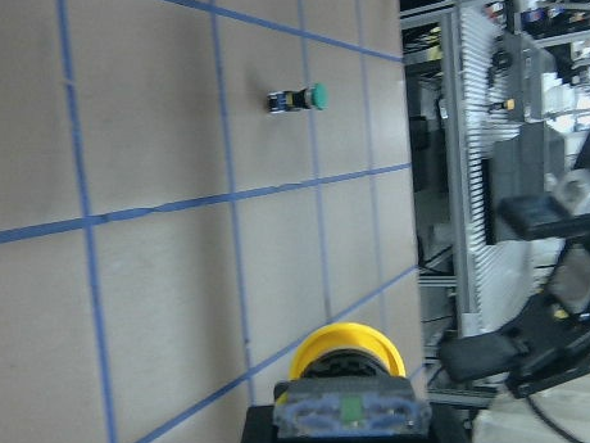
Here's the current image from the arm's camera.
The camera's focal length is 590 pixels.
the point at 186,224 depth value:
77.0 cm
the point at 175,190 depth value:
75.2 cm
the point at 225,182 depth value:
84.6 cm
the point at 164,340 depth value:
72.9 cm
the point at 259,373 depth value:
90.5 cm
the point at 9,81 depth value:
55.9 cm
